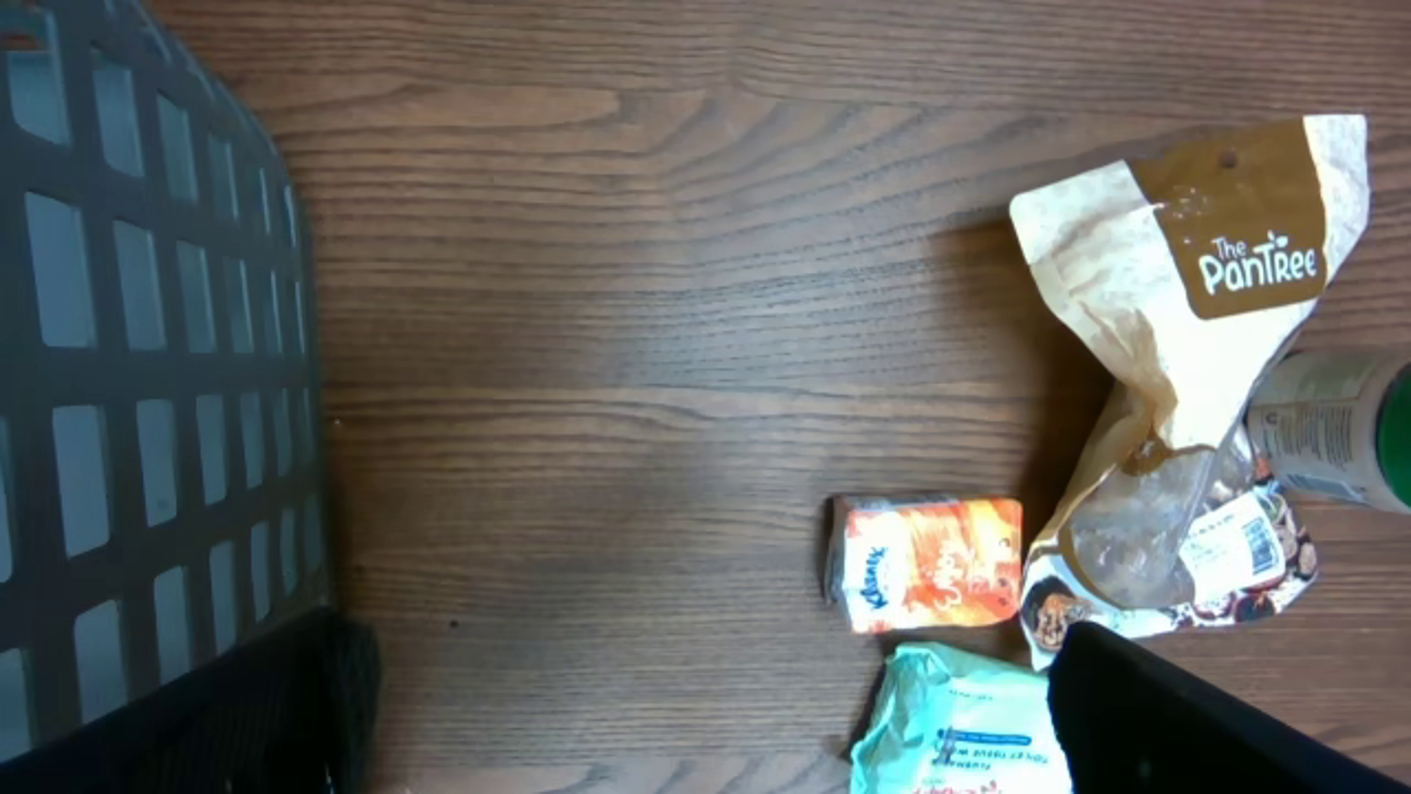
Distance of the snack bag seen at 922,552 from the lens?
About 0.290 metres
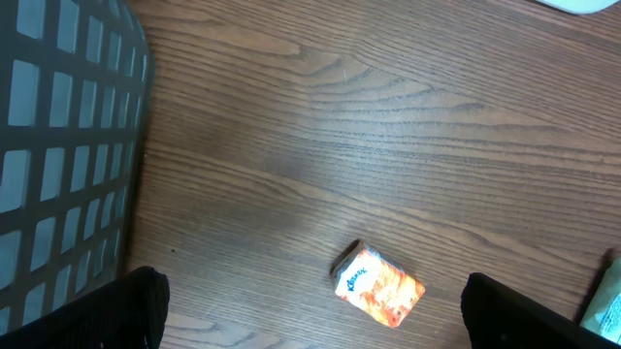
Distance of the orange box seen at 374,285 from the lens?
About 0.294 metres
